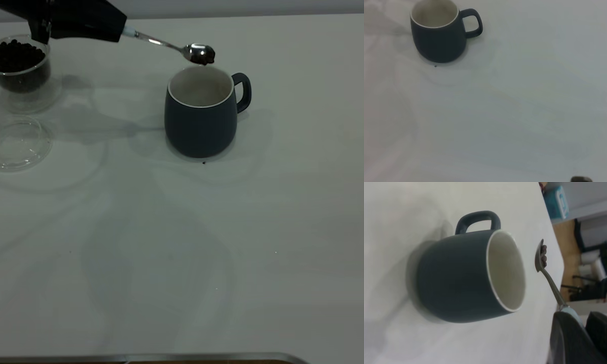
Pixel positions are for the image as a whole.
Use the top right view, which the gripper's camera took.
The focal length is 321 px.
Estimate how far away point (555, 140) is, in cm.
52.2
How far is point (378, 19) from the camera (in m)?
0.646
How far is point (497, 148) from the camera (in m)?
0.510
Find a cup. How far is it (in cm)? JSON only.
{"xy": [437, 40], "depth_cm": 54.1}
